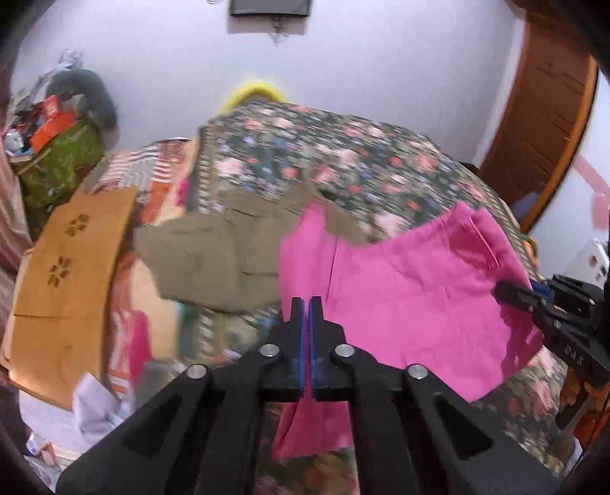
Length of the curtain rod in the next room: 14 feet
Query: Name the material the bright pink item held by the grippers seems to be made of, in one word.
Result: Fabric
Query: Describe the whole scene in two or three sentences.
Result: A bright pink garment is spread over a dark floral cloth, with a black gripper in the foreground and another gripper at the right. An olive-brown piece of clothing lies beside it, and a tan panel with dark paw-like marks stands on the left. Behind them are a pale wall and a brown door.
Query: Which sits further from the lens, the spot at (345, 99) or the spot at (238, 353)?
Result: spot at (345, 99)
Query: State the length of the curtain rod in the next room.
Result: The curtain rod in the next room is 14 feet long.
Query: The spot at (166, 252) and the dark floral bedspread near (343, 160): distance in inches?
Result: 16
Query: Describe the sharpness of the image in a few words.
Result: Somewhat soft and slightly blurry.
Query: please estimate depth for the dark floral bedspread near (343, 160)
I need it in inches.
Result: 19
